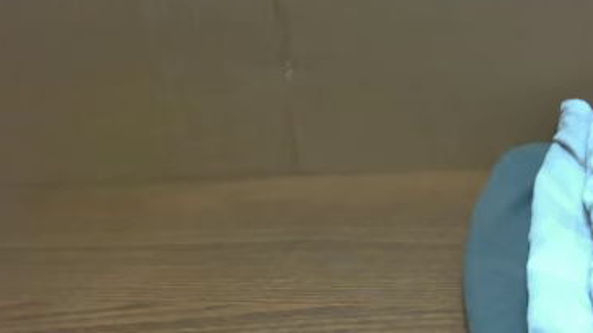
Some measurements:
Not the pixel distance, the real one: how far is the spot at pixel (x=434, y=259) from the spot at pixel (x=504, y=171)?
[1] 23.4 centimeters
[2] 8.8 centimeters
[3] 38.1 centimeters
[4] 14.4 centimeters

[4]

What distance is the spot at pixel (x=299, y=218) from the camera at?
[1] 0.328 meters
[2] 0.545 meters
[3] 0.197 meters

[2]

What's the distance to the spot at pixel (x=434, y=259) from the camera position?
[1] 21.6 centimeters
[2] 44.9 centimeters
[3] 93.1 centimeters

[2]

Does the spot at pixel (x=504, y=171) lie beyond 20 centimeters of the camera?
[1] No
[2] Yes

[2]

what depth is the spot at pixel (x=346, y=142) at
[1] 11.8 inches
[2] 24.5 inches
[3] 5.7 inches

[2]

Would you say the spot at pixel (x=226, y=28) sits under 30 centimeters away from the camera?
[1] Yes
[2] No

[2]

